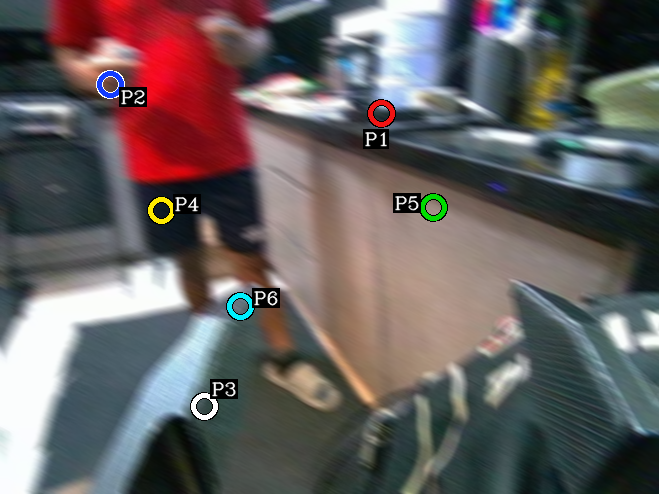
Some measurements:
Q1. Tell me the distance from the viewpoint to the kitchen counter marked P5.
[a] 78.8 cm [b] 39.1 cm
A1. a

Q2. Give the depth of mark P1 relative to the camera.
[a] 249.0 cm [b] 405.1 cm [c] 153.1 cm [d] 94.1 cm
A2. d

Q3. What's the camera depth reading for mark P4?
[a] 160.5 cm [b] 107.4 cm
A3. b

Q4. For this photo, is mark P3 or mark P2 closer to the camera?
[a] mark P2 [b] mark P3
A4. b

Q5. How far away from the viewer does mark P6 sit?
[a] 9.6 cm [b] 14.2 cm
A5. a

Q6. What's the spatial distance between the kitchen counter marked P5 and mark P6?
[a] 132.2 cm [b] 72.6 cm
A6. b

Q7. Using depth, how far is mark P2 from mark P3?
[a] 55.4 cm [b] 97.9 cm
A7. b

